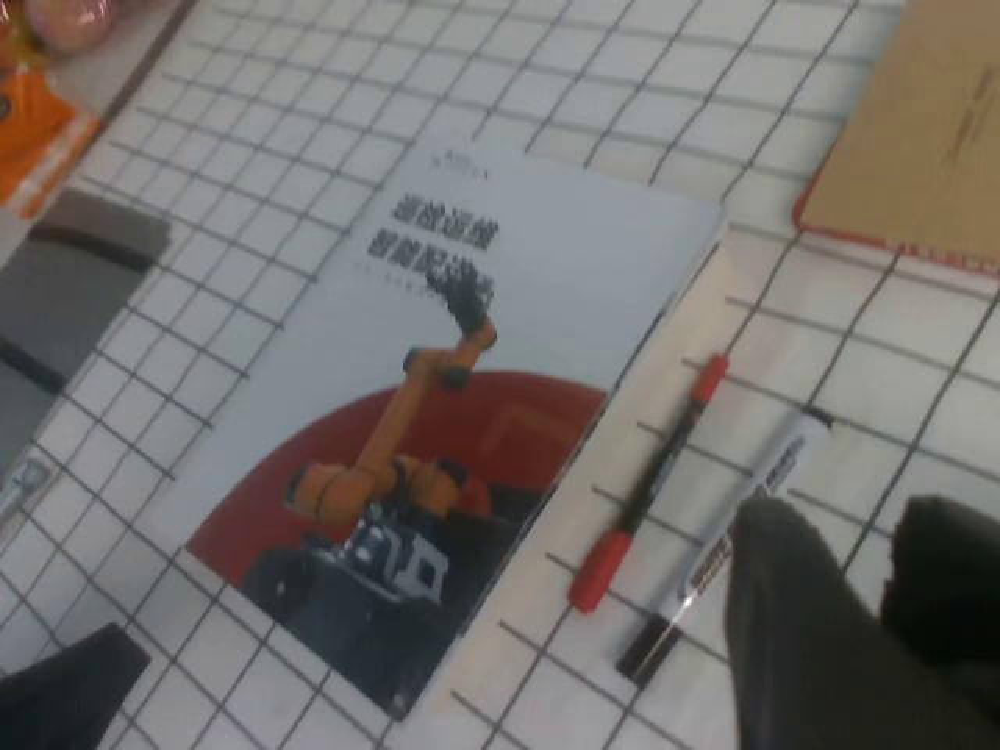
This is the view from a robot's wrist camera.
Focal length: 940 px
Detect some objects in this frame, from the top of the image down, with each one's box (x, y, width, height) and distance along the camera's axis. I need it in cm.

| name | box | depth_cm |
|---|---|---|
| brown cardboard notebook | [800, 0, 200, 266] | 43.1 |
| orange plastic package | [0, 70, 100, 149] | 84.5 |
| red black pen | [569, 355, 159, 257] | 42.8 |
| white black marker | [616, 408, 217, 281] | 40.8 |

